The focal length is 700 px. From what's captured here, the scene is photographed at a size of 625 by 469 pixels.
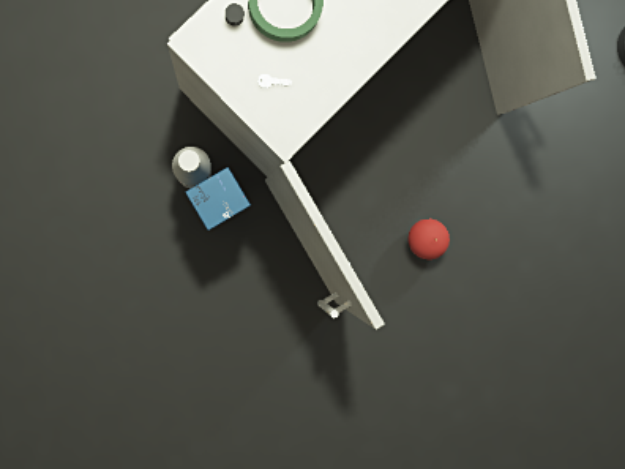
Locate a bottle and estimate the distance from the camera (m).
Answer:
[191, 166], 0.994 m

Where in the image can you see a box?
(218, 198)

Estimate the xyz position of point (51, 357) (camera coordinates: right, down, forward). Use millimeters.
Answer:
(-447, 211, 1195)

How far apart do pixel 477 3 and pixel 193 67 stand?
60.2 cm

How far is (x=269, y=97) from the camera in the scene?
92.3 cm

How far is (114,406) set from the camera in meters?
1.211

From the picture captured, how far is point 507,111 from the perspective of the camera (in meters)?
1.247

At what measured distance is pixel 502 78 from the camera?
123.1cm

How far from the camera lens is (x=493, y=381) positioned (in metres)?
1.301

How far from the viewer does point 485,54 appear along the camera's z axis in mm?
1274

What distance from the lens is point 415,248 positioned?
4.032 ft

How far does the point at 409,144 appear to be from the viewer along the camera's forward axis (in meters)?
1.274

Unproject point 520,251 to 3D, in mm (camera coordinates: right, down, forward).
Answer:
(377, 30, 1305)
